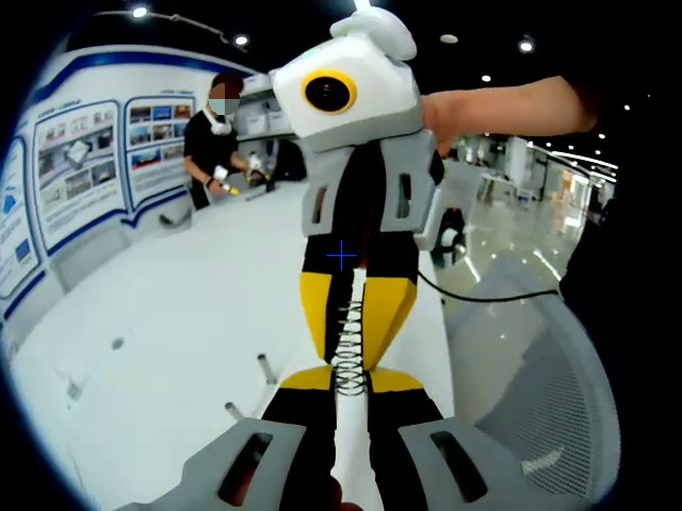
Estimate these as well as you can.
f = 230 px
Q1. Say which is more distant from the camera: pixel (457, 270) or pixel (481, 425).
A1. Pixel (457, 270).

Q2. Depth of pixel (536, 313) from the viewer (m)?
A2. 0.212 metres.

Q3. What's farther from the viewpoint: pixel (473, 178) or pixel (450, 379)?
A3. Pixel (473, 178).

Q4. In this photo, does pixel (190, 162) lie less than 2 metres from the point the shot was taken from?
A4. Yes.

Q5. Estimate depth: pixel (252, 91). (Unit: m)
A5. 1.757 metres.

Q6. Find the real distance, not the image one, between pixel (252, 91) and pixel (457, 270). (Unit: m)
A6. 2.533 metres.

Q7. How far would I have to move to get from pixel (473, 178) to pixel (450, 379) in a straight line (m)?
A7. 1.153 metres.

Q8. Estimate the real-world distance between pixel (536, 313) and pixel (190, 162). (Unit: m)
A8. 1.550 metres.

